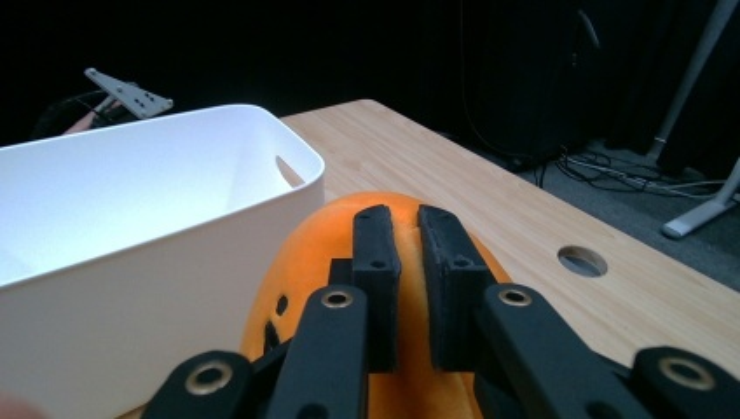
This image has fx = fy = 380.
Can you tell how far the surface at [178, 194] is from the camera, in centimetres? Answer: About 37.5 centimetres
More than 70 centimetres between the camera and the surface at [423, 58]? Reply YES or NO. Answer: YES
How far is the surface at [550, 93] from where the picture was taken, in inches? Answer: About 61.9 inches
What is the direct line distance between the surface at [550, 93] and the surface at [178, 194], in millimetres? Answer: About 1593 millimetres
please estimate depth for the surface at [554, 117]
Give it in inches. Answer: About 66.0 inches
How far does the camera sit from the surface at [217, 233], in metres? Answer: About 0.230 metres
